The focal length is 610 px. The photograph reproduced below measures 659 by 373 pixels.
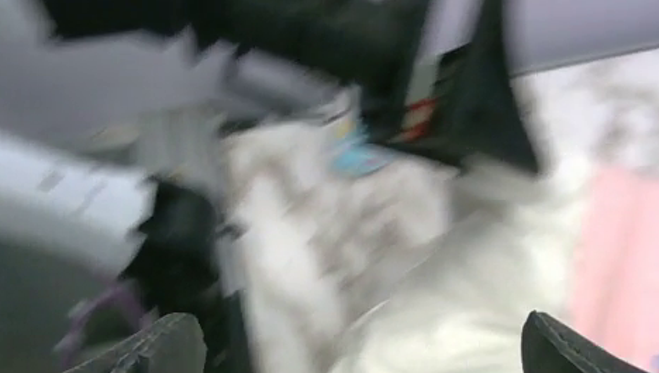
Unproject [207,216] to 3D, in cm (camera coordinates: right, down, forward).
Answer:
(-9.3, 2.4, 48.4)

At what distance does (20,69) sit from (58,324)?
29.2 cm

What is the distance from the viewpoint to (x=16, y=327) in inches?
22.65

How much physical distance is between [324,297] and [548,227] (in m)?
0.27

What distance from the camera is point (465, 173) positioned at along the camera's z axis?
14.75 inches

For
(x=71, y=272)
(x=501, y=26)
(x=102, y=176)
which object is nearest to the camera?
(x=501, y=26)

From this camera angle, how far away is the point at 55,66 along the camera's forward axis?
70.4 centimetres

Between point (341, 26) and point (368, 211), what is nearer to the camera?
point (341, 26)

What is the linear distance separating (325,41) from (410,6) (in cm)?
4.8

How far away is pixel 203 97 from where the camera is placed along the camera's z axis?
0.77 meters

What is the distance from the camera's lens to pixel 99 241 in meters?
0.44

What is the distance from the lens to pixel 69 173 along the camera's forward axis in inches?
17.25

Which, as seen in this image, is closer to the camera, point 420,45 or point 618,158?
point 420,45

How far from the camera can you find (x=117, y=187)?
0.45 metres

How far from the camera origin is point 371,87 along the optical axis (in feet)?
1.13

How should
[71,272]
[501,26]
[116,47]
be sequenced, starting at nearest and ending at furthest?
[501,26] < [71,272] < [116,47]

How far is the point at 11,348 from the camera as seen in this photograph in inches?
22.08

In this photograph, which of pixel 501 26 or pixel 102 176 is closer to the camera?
pixel 501 26

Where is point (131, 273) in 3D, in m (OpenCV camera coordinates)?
(-0.145, 0.066, 0.462)

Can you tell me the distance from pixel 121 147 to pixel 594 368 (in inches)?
27.13

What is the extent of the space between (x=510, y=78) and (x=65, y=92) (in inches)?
22.07

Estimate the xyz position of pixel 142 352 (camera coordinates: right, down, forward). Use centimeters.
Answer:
(-3.5, 3.1, 11.4)

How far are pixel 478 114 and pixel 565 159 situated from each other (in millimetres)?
95
